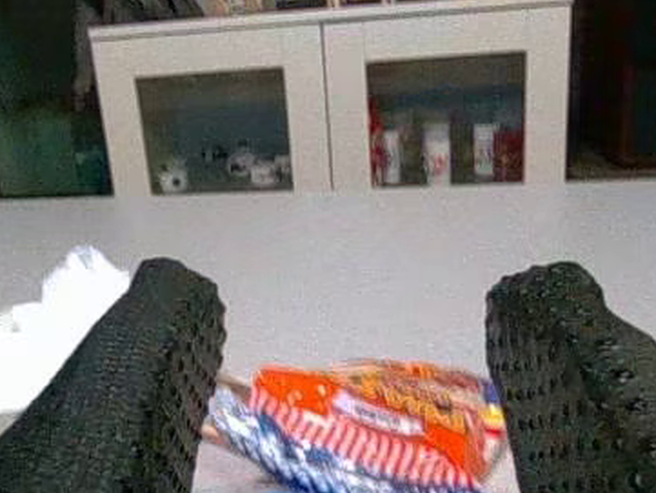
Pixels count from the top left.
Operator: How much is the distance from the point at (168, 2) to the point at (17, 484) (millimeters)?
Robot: 1530 mm
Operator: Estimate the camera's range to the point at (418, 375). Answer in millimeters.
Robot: 333 mm
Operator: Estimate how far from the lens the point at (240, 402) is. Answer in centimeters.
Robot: 29 cm
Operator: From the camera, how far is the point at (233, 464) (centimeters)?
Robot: 32 cm
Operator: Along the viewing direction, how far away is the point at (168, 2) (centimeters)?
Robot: 147 cm
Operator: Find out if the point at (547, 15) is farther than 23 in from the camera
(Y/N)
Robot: Y
